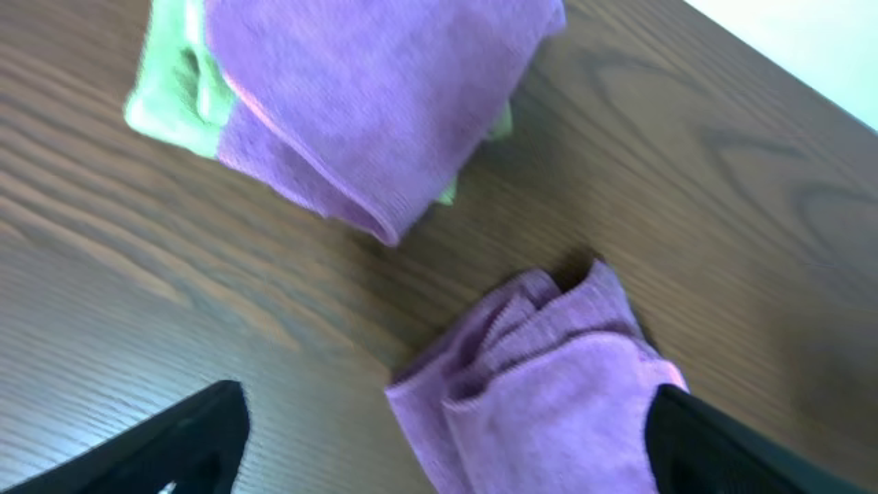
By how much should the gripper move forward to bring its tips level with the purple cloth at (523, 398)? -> 10 cm
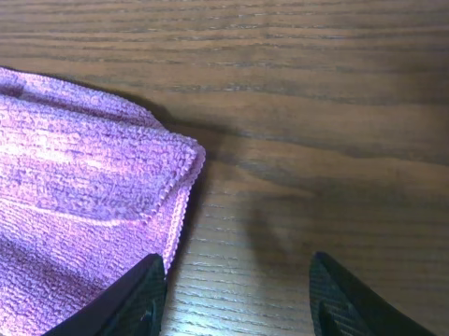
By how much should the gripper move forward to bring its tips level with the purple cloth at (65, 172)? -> 6 cm
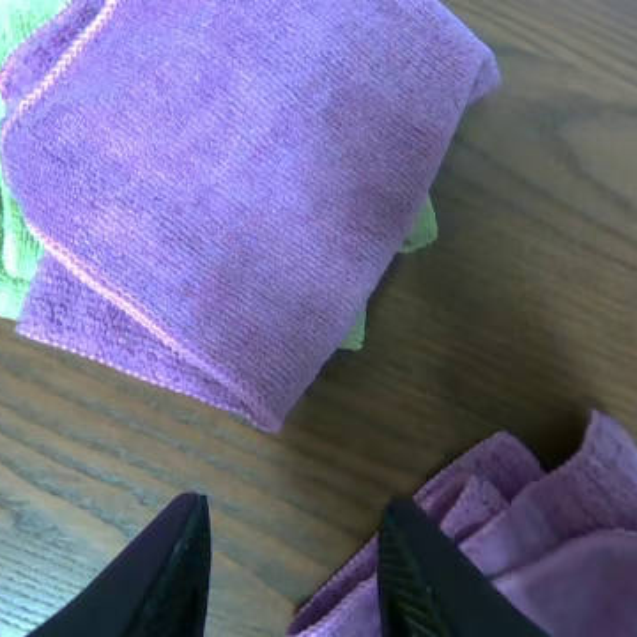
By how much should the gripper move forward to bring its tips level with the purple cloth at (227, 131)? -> 11 cm
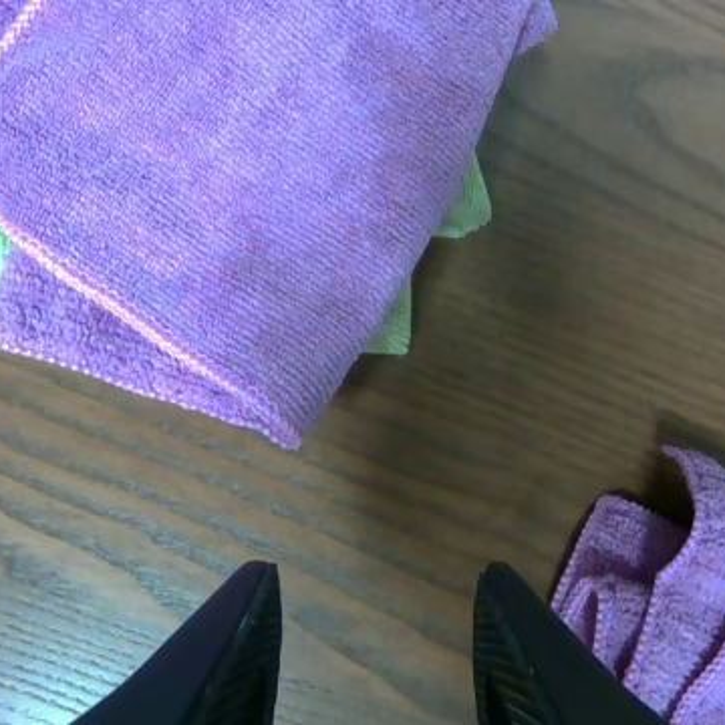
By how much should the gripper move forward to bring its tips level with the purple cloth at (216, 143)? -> 10 cm
